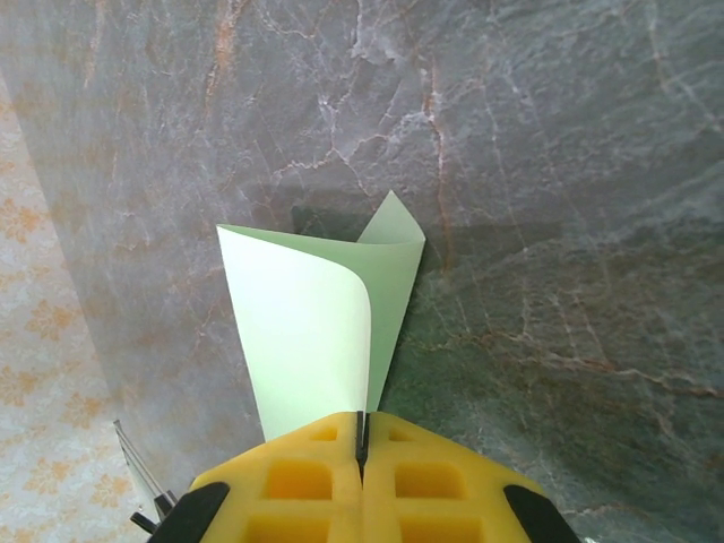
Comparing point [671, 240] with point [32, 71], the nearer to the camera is point [671, 240].
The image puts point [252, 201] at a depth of 15.1 cm.
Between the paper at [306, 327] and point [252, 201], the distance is 5.6 cm.
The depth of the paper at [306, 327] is 11.7 cm.
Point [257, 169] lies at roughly 14.2 cm from the camera.
